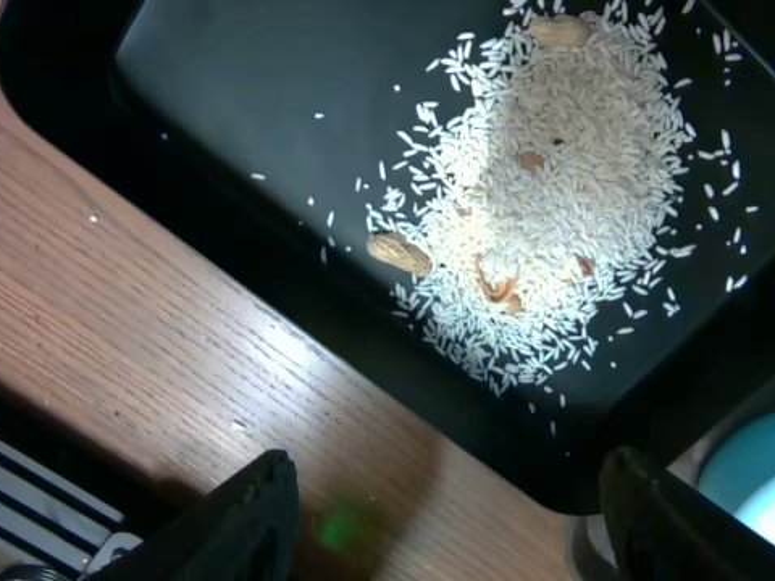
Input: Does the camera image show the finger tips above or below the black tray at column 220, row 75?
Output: below
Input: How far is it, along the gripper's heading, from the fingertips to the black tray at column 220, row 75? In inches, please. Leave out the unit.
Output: 5.7
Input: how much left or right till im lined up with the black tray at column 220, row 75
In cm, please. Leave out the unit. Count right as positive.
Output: -8.5
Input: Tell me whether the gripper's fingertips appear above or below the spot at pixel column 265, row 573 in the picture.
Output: above
